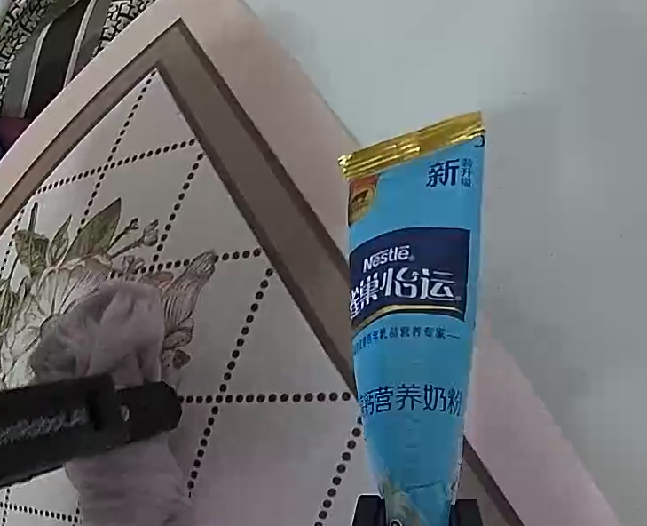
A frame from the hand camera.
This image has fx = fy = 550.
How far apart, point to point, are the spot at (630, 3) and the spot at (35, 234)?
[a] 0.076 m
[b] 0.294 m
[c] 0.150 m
b

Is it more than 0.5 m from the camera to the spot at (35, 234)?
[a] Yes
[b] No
b

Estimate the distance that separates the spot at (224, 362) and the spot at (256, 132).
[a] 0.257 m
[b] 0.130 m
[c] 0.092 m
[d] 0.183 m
c

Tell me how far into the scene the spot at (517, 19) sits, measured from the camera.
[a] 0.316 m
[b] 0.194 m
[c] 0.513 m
b

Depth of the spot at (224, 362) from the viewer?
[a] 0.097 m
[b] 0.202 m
b

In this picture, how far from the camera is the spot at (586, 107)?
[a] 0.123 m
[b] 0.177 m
b

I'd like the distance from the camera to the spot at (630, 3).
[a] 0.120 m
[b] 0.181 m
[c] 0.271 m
b

